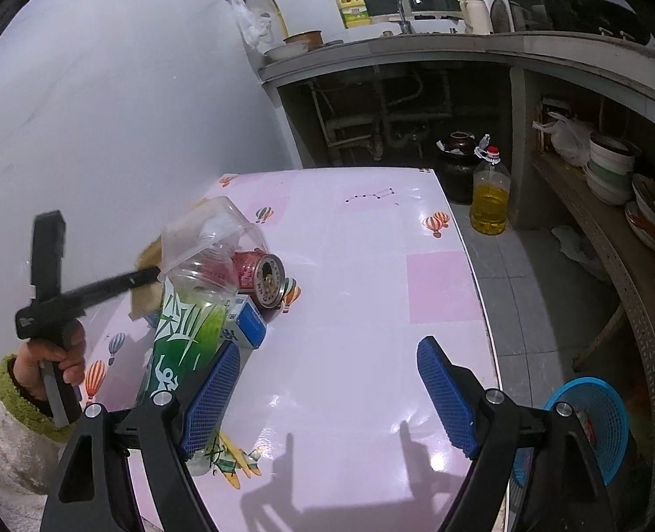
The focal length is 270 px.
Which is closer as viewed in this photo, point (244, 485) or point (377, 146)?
point (244, 485)

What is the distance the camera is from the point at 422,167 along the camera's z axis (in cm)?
140.7

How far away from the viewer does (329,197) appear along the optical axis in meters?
0.459

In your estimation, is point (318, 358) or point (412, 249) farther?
point (412, 249)

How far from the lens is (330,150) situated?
5.180 feet

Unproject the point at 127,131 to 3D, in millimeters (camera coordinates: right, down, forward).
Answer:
(-448, -307, 426)

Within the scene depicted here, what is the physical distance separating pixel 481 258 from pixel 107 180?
3.721 ft

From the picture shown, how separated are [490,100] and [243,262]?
4.773 ft

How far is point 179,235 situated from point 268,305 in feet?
0.393

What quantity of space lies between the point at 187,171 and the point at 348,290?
0.596 metres

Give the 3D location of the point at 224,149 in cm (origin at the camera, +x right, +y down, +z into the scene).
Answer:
(-33.2, -38.0, 77.4)

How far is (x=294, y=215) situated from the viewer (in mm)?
442

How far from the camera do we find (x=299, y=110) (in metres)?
1.209

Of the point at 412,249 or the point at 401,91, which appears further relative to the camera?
the point at 401,91

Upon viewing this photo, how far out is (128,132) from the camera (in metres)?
0.429

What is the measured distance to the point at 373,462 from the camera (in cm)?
15.7

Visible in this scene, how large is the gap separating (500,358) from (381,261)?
564 millimetres

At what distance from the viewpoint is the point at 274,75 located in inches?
36.18

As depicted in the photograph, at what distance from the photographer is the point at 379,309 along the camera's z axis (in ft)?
0.861

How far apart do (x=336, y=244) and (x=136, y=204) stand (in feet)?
1.527

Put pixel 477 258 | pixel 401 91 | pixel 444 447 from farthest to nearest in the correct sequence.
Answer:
pixel 401 91 → pixel 477 258 → pixel 444 447

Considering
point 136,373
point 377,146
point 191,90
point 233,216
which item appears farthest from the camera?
point 377,146

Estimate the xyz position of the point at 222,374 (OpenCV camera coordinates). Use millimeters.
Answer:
(-40, 41, 91)
